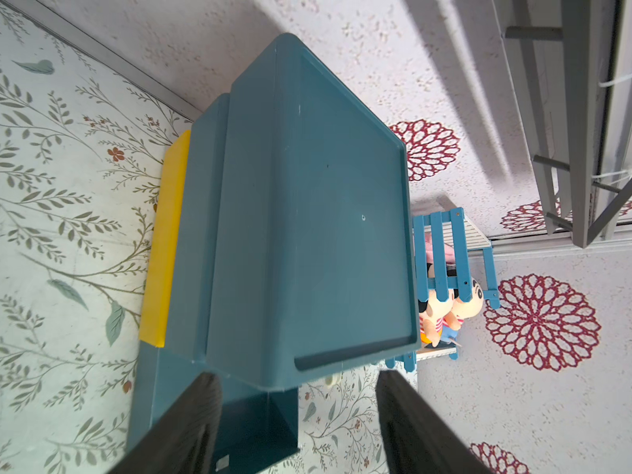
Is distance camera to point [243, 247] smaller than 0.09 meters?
No.

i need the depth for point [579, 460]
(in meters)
0.589 meters.

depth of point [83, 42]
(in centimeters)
26.9 centimeters.

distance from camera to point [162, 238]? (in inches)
10.2 inches.

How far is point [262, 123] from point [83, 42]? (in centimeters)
26.1 centimeters.

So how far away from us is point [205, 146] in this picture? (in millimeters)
229 millimeters.

